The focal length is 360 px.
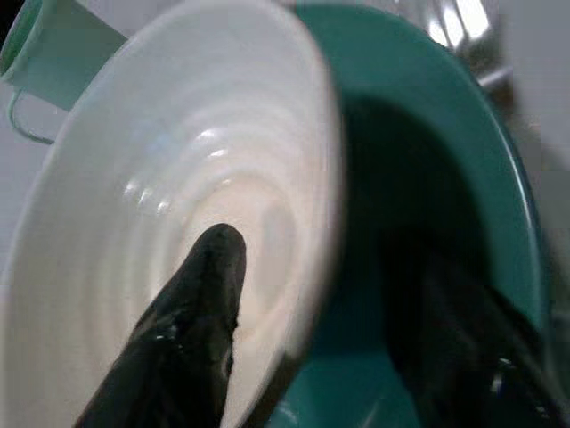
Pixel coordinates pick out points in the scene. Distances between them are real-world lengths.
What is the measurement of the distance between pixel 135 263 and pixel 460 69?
149 mm

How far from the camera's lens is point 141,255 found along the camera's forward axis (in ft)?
0.55

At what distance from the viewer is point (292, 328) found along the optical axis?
0.07 metres

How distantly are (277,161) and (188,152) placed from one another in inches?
1.88

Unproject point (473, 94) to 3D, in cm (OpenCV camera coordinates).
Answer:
(4.6, -2.8, 8.8)

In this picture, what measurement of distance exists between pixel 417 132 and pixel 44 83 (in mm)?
258

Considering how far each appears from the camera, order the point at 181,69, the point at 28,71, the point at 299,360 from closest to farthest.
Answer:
the point at 299,360 → the point at 181,69 → the point at 28,71

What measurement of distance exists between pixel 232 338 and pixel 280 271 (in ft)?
0.16

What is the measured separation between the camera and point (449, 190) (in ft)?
0.33

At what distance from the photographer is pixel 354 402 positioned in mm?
87

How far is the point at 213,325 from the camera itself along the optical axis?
2.70 inches

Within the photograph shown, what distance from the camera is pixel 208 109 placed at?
14.8 centimetres

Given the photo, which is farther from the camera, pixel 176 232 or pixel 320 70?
pixel 176 232

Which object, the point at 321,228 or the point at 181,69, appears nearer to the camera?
the point at 321,228

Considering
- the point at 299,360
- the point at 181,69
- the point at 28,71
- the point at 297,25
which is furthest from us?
the point at 28,71

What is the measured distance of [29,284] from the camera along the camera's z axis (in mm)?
152

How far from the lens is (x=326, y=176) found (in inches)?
2.89

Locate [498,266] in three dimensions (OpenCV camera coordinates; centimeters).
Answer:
(5.1, 1.3, 8.6)

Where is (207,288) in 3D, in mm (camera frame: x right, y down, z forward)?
(-15, 15, 72)

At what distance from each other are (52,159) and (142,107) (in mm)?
47

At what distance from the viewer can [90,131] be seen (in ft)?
0.51

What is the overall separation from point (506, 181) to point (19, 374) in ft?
0.57

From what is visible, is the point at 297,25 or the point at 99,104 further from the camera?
the point at 99,104
